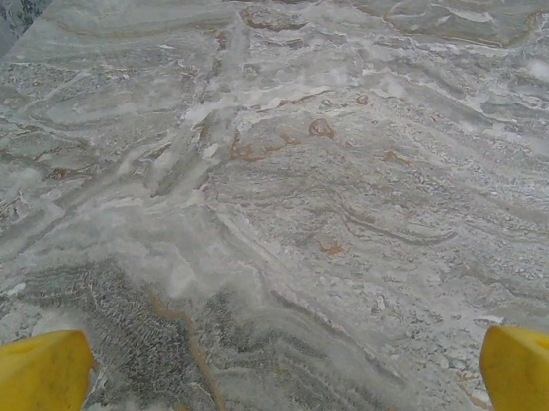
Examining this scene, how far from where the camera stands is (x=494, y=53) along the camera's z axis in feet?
0.812

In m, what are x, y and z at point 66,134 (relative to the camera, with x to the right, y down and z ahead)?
(-0.121, -0.041, 0.223)

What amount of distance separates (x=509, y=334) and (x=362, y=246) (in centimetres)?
8.9

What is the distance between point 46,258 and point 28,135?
91 mm

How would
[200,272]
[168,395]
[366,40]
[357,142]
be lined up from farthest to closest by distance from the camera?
[366,40] → [357,142] → [200,272] → [168,395]

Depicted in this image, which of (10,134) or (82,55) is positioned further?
(82,55)

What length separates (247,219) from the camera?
18.1cm

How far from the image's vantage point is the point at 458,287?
0.157 metres

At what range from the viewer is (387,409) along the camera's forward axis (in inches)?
5.21

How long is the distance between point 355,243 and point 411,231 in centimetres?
2.6

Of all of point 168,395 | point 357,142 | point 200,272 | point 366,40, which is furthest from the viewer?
point 366,40

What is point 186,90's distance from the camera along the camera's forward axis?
0.242 metres

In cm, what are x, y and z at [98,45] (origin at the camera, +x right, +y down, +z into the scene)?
(-12.7, -11.6, 27.8)

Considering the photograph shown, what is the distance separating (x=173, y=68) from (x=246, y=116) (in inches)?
2.83

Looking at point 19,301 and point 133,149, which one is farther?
point 133,149

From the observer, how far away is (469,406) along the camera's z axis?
13.2cm

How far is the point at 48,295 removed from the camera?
16.4 centimetres

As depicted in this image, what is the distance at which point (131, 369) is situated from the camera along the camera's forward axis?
5.67 inches

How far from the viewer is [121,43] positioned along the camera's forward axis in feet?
0.913

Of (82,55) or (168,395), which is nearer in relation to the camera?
(168,395)

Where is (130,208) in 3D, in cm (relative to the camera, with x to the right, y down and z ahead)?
(-7.0, 0.1, 18.9)

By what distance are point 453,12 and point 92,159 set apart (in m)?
0.263
